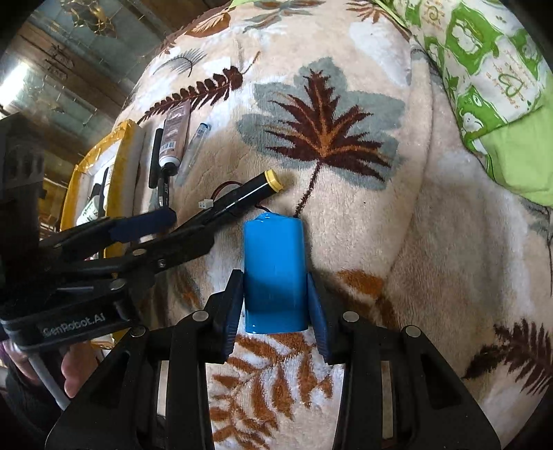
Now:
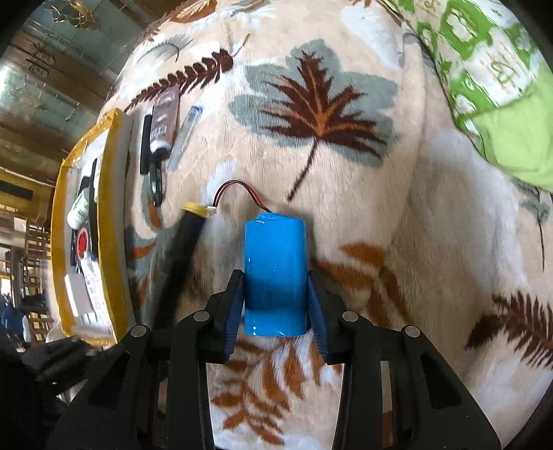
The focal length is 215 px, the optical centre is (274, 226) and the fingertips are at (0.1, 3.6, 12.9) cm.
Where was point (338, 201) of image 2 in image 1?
[338, 225]
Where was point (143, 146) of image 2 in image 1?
[153, 160]
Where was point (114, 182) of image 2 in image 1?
[124, 192]
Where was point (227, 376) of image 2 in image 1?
[218, 391]
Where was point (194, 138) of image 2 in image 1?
[201, 154]
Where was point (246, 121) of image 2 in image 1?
[252, 140]
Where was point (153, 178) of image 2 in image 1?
[161, 192]
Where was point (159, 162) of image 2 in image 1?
[167, 177]
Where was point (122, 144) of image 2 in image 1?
[134, 155]
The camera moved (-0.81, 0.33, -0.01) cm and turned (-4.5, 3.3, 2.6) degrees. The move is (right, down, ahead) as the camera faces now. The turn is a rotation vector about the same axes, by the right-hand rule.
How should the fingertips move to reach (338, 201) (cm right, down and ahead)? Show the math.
Same point in image 1: (338, 225)
Lens distortion: small
Corrected for the turn = (338, 225) rotated by (4.5, -3.3, -2.6) degrees = (324, 206)
Shift in x = 324 - 338 = -14 px
Pixels from centre = 324 - 274 = 50 px
Depth = (focal length × move right - pixels from centre × move ahead) / shift = (215 × (-0.81) - 50 × (-0.01)) / (-14) = (-174.15 - (-0.5)) / (-14) = -173.65 / (-14) = 12.4 cm
Right of the camera = (x - centre x) × depth / focal length = (338 - 274) × 12.4 / 215 = 3.7 cm
Down from the camera = (y - centre y) × depth / focal length = (201 - 226) × 12.4 / 215 = -1.4 cm
From the fingertips = (right, down, depth) - fingertips = (3.7, -1.4, 12.4) - (0.1, 3.6, 12.9) = (3.6, -5.0, -0.5) cm
Would closing now pinch that exact spot? no
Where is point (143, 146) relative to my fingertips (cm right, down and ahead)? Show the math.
Same point in image 1: (153, 160)
Lens distortion: too large to triangulate
Estimated depth ≈ 19.3 cm
Right of the camera ≈ -14.6 cm
Down from the camera ≈ -8.9 cm
From the fingertips = (right, down, depth) - fingertips = (-14.6, -8.9, 19.3) - (0.1, 3.6, 12.9) = (-14.7, -12.5, 6.4) cm
Would closing now pinch that exact spot? no
